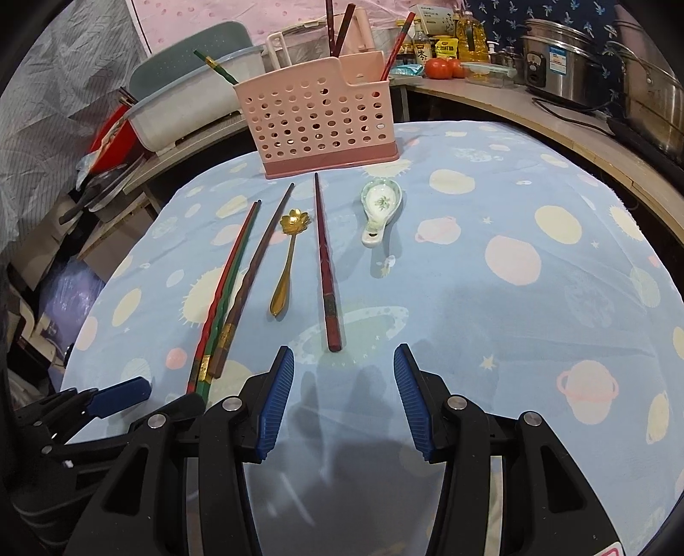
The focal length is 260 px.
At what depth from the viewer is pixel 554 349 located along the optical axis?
0.391 ft

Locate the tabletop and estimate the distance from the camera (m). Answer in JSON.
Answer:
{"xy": [534, 299], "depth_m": 0.143}

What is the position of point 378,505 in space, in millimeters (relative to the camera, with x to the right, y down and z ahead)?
(16, 102, 93)

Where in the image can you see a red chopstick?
(398, 45)

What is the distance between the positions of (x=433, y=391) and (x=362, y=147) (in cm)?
29.8

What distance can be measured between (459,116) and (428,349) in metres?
0.633

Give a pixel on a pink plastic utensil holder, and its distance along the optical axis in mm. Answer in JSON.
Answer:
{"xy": [323, 124], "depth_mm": 273}

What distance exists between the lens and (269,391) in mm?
85

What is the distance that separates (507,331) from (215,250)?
26.3cm

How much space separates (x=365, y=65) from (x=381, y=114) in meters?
0.083

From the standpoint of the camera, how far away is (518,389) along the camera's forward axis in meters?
0.112

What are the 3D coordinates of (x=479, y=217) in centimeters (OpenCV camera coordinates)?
(11.8, -6.1, 20.3)

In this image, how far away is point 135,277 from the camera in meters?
0.260

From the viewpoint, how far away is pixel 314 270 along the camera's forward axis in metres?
0.200

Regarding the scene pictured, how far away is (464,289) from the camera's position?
0.161 m

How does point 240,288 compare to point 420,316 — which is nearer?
point 420,316

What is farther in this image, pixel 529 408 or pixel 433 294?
pixel 433 294

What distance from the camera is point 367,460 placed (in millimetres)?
109

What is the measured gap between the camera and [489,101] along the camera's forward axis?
38.0cm

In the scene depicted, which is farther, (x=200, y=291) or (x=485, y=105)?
(x=485, y=105)
